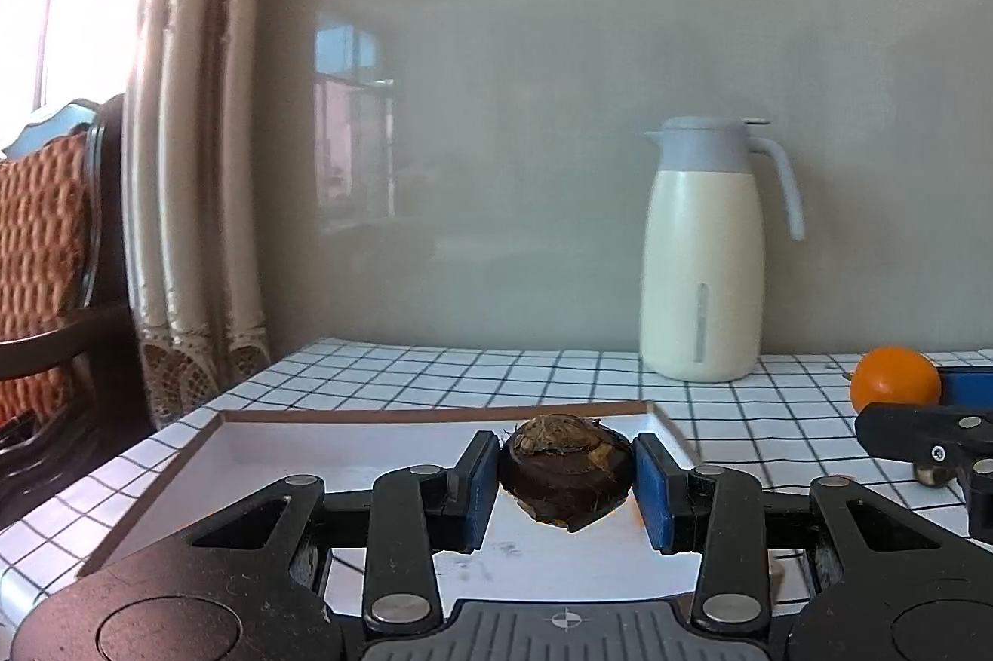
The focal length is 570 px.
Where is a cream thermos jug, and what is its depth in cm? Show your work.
Position in the image: (703, 247)
Endpoints: (718, 381), (727, 118)
Size in the image = √((727 - 718)² + (381 - 118)²) = 263 px
Real size ≈ 26.6 cm
Depth = focal length · real size / size in the image = 570 · 26.6 / 263 = 57.7 cm
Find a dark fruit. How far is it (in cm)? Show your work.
Position in the image: (565, 468)
Endpoints: (548, 523), (582, 419)
Size in the image = √((582 - 548)² + (523 - 419)²) = 109 px
Real size ≈ 2.8 cm
Depth = focal length · real size / size in the image = 570 · 2.8 / 109 = 14.6 cm
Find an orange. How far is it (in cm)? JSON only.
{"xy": [900, 376], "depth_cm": 16.7}
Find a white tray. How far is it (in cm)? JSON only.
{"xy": [527, 560], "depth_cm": 29.0}
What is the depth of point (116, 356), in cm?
61.3
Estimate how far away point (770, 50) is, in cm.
59.9
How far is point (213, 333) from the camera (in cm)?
65.1
